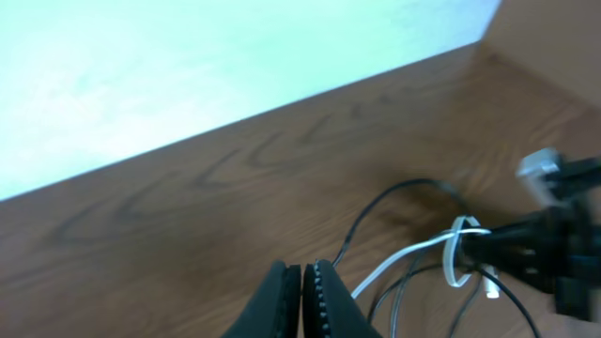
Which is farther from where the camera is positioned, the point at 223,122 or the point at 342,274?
the point at 223,122

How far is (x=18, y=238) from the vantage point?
39.5 centimetres

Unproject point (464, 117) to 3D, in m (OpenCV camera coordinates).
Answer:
(0.346, -0.110, 0.649)

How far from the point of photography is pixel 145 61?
40.9cm

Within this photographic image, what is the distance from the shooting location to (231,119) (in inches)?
22.29

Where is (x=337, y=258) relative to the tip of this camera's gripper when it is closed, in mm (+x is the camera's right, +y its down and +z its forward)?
(48, 88, 320)

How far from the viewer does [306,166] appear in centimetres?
52.0

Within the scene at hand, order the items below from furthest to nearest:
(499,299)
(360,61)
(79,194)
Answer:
1. (360,61)
2. (79,194)
3. (499,299)

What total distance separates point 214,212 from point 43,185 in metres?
0.257

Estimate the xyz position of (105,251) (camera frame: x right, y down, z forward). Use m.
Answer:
(-0.258, 0.107, 0.395)

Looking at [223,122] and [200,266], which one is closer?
[200,266]

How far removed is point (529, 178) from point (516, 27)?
0.765m

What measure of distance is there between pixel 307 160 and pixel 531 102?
22.76 inches

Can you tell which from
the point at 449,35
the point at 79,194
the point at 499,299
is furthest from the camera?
the point at 449,35

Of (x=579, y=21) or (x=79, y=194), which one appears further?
(x=579, y=21)

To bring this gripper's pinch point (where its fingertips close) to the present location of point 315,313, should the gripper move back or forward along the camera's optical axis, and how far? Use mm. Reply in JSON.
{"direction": "back", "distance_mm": 23}

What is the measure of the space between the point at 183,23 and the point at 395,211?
16.06 inches

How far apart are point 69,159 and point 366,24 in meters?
0.559

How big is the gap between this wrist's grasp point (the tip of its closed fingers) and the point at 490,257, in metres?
0.293

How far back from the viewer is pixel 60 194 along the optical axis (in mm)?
442

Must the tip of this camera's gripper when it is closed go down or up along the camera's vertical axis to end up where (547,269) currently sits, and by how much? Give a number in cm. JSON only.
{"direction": "down", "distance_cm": 5.5}

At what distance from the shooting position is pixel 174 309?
1.175ft

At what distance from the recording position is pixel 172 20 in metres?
0.394

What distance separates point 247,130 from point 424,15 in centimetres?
47.7

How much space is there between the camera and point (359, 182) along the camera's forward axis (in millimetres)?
507

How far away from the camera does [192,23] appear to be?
0.411 metres

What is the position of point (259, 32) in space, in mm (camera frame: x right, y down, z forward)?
(-68, -215, 477)
